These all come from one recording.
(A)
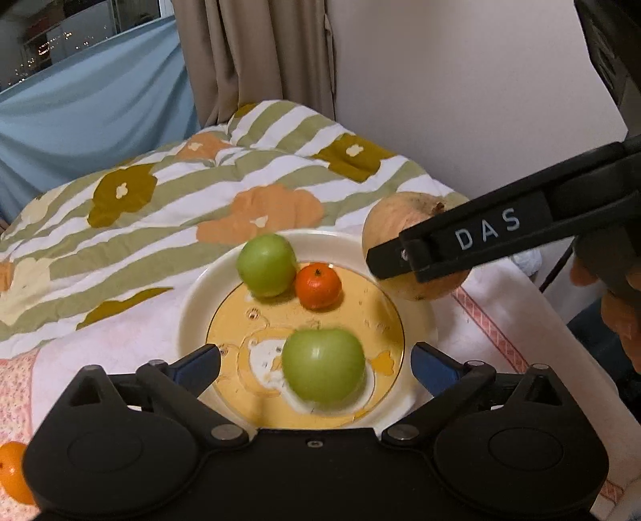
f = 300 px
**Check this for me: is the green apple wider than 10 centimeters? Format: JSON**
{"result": false}

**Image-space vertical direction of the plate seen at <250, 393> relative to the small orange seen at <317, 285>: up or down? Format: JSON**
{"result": "down"}

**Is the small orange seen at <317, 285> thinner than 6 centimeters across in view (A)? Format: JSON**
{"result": true}

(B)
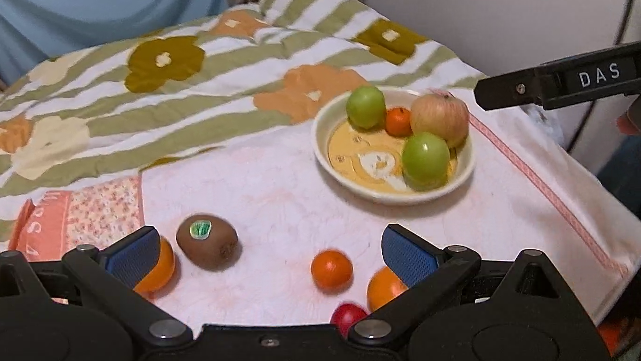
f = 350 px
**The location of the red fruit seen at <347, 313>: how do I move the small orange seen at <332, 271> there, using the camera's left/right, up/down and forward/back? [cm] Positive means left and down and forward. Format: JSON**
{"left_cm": -0.9, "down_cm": 2.8, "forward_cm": -2.7}

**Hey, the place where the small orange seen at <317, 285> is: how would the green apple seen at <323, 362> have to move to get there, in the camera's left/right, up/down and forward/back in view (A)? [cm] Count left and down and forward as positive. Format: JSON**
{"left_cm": 0.4, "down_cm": -4.4, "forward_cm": 7.0}

